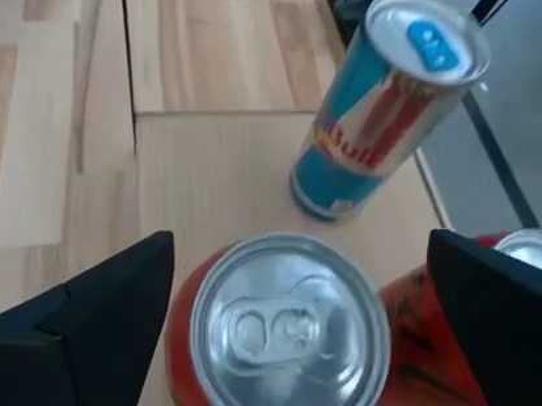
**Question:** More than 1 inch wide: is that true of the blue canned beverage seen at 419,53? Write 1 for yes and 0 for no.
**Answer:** 1

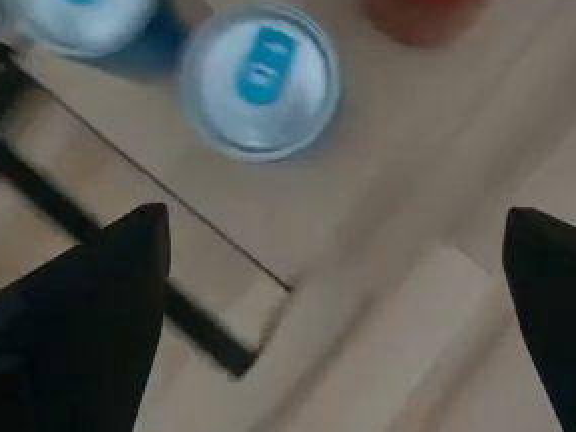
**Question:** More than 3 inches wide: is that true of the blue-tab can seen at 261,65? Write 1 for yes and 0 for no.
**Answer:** 0

